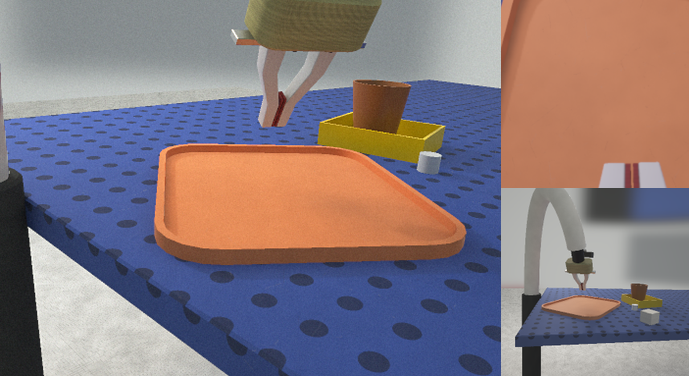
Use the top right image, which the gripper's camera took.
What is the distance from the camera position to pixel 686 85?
19.5cm

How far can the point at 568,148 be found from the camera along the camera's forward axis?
0.200 metres

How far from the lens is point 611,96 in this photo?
0.201 metres

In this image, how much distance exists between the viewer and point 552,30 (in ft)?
0.690

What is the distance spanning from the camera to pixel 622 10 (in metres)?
0.206

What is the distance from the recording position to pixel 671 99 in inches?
7.69

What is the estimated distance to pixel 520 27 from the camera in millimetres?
213
